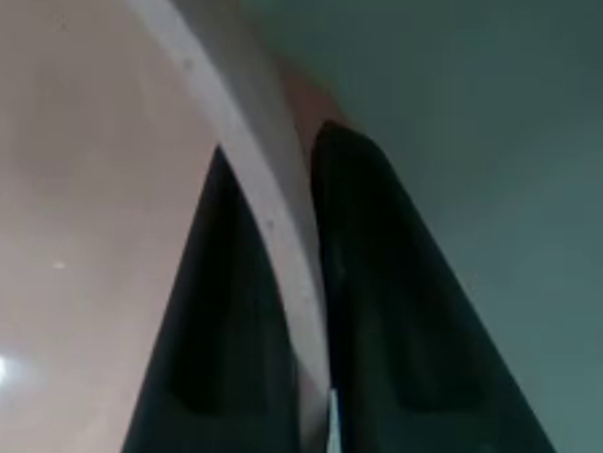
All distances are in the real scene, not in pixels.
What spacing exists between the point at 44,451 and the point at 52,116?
5.7 centimetres

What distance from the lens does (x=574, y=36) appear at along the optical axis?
0.868 feet

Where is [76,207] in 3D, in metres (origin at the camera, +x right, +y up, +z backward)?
(-0.038, 0.003, -0.145)

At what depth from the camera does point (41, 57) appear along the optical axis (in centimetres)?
13.5

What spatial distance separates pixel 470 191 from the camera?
0.25 metres

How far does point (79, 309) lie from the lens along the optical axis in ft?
0.49

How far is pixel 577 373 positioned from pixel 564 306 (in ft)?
0.06

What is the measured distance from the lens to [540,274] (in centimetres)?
23.3

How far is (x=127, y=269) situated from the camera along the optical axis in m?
0.14

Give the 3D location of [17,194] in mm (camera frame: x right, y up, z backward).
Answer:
(-49, 5, -148)

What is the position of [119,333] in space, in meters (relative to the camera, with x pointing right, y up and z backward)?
(-0.031, -0.018, -0.146)

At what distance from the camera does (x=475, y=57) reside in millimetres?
262

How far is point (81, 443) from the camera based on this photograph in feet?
0.48

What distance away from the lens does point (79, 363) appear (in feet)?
0.49
